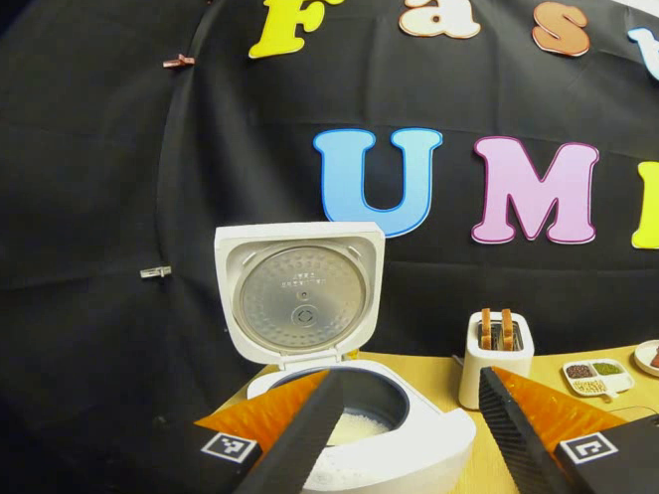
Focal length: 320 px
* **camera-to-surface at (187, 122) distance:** 34.5 inches.
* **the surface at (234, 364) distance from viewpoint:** 38.0 inches.
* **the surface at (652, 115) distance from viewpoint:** 18.9 inches.
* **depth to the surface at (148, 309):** 33.5 inches.
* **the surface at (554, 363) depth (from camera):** 23.5 inches.
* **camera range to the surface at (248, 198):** 34.2 inches.
